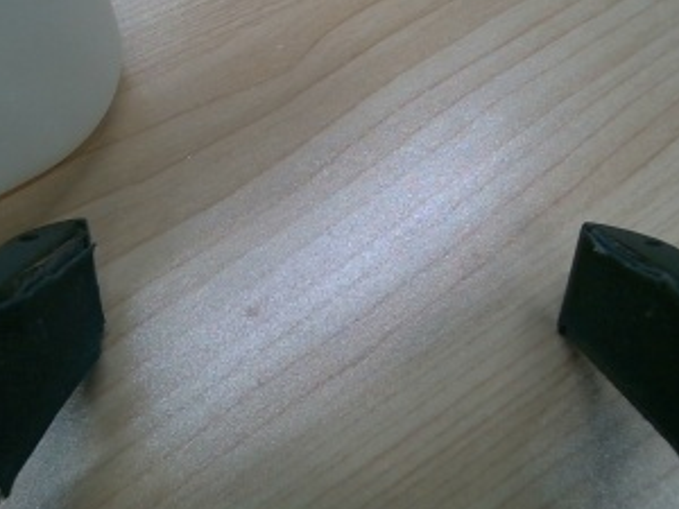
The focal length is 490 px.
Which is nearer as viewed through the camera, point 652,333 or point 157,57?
point 652,333

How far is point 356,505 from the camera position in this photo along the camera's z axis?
9.2 cm

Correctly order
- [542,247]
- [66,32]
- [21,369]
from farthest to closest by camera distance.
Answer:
[542,247], [66,32], [21,369]

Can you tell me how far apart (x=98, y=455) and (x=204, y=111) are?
79 mm

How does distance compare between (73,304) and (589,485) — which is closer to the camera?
(73,304)

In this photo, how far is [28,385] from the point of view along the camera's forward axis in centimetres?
6.5

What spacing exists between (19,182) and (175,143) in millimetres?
35

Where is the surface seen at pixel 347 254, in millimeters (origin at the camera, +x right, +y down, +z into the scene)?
(1, 0, 109)

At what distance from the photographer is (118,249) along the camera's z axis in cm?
10.3

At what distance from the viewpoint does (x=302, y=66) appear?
12.4 cm

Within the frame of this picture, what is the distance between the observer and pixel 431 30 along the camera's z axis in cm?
13.3

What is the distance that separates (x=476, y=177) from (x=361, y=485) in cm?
7.2

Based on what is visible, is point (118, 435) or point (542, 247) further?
point (542, 247)

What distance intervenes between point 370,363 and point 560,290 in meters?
0.04

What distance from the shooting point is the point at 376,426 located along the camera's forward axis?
0.318 ft

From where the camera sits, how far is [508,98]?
0.416 ft

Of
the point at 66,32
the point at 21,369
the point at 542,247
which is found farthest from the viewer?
the point at 542,247

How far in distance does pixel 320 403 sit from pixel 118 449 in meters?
0.04

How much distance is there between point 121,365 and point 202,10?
0.09 metres

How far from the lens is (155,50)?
0.399ft

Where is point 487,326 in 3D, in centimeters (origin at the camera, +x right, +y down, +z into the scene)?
(3.1, 1.5, 10.6)

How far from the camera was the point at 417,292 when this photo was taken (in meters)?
0.11

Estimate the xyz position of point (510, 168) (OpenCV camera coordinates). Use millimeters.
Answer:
(40, -20, 120)
